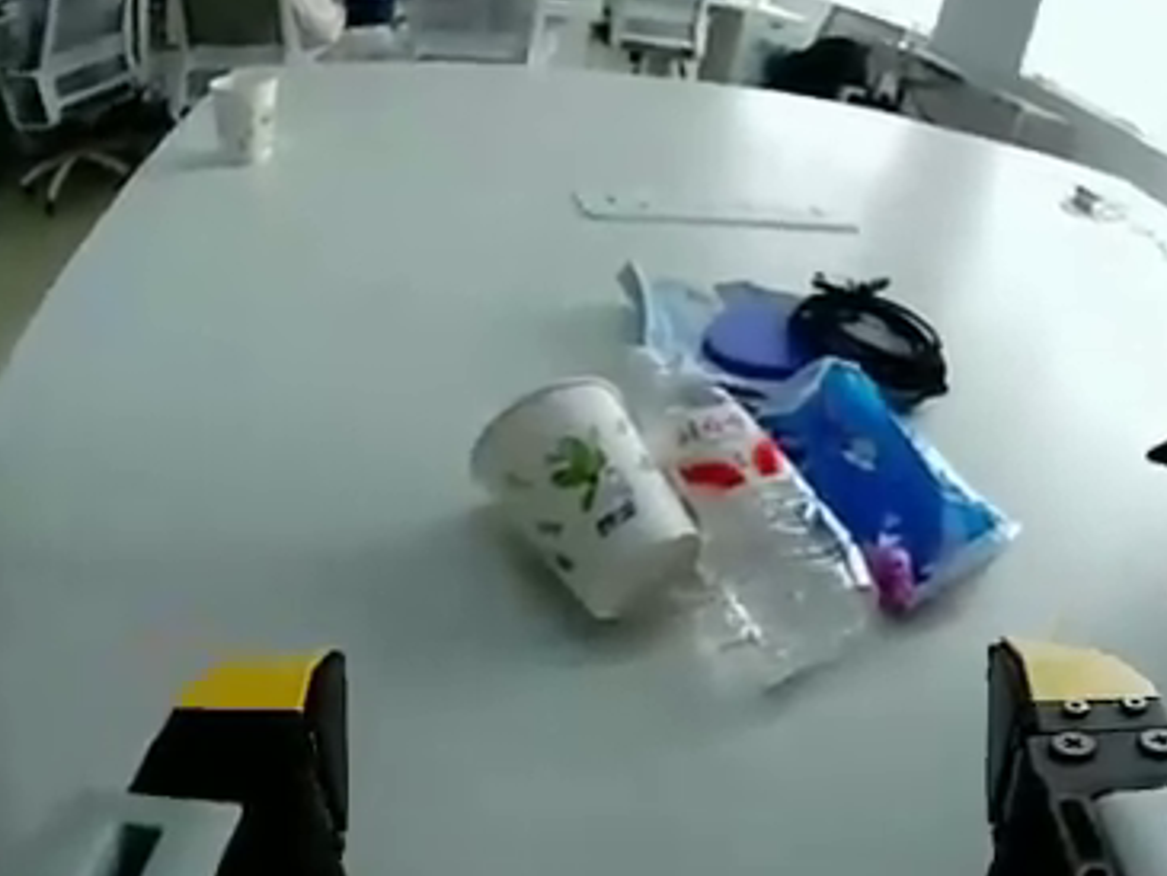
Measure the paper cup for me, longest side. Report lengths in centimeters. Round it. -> 9 cm
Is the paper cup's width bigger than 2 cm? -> yes
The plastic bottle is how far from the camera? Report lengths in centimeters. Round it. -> 26 cm
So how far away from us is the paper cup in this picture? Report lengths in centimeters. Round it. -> 25 cm
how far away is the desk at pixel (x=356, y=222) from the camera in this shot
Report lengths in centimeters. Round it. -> 50 cm
